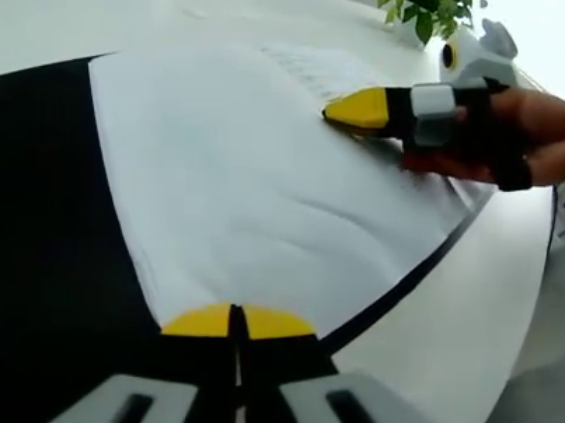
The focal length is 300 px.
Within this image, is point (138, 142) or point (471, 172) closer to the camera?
point (138, 142)

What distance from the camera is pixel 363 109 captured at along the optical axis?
0.192m

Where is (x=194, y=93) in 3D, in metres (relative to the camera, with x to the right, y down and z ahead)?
(-0.071, -0.097, 0.222)

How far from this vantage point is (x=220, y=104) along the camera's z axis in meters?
0.220

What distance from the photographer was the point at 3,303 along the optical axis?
0.085 metres

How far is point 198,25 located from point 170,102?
0.742 ft

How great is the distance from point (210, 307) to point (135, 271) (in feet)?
0.145

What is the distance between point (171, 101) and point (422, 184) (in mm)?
213

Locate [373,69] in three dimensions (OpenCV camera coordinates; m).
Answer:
(0.147, -0.209, 0.399)

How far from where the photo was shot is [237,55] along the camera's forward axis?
0.286 meters

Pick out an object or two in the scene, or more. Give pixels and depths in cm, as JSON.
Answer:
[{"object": "black cover", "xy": [27, 254], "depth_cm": 10.3}, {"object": "blank page", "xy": [244, 184], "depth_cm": 17.4}]

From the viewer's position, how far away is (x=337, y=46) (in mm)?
442

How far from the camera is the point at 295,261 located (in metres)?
0.151

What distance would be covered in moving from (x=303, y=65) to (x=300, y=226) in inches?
9.01

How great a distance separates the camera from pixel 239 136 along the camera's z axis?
0.655 feet

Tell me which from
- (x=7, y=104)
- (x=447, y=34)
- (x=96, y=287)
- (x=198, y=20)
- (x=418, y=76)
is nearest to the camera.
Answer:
(x=96, y=287)

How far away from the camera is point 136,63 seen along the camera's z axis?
233 mm

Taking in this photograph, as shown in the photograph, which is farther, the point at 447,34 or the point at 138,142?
the point at 447,34
